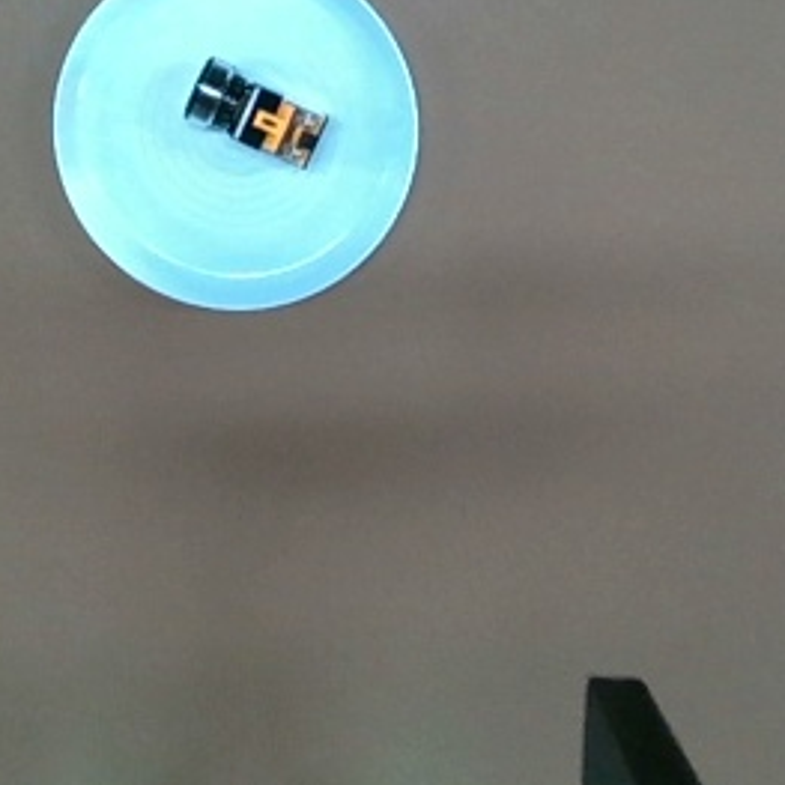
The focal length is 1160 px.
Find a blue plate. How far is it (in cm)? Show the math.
Pixel: (201, 219)
Opposite edges: (55, 128), (416, 128)
Size in the image = 416 - 55 = 361 px
True size ≈ 18.4 cm
Distance from the camera = focal length · true size / size in the image = 1160 · 18.4 / 361 = 59.1 cm
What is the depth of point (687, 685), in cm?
68.2
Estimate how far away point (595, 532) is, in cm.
66.0
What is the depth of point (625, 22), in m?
0.597
